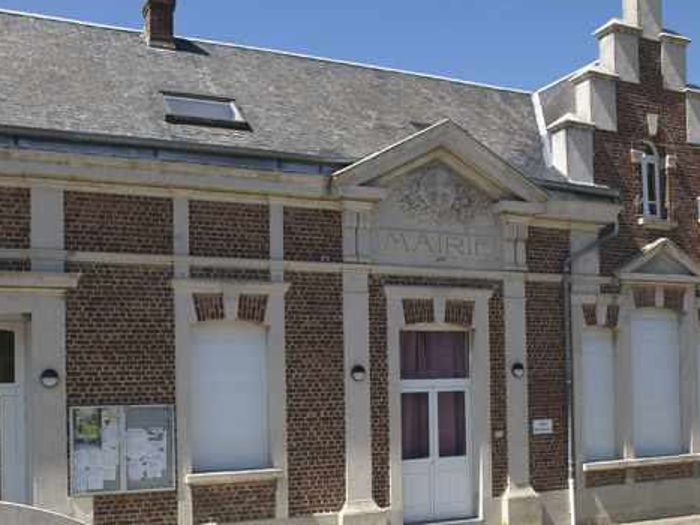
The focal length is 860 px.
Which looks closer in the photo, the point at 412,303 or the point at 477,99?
the point at 412,303

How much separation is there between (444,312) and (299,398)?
266 cm

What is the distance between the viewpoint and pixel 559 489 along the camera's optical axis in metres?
13.7

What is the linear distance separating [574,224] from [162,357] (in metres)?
7.16

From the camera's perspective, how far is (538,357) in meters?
13.8

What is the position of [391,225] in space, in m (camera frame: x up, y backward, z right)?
(0.53, -12.65, 0.60)

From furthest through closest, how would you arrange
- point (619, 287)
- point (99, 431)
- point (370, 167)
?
1. point (619, 287)
2. point (370, 167)
3. point (99, 431)

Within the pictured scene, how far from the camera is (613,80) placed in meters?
15.2

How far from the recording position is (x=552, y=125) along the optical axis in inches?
589

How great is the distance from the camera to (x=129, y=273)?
35.3ft

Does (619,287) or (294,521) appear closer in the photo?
(294,521)

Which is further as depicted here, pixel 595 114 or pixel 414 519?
pixel 595 114

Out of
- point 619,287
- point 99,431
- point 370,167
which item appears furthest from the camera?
point 619,287

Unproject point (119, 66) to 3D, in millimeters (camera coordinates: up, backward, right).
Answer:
(2935, -12793, -3462)

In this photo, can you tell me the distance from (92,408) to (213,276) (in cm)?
230

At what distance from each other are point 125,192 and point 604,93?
337 inches

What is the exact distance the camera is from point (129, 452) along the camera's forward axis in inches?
414

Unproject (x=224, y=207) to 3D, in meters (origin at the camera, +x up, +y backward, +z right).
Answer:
(0.73, -11.44, -1.68)

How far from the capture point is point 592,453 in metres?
14.3

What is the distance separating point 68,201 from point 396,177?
4.69 meters

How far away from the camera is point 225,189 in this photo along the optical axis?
37.2 feet

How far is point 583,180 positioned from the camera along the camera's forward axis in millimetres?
14626

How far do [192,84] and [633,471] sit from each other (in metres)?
9.39
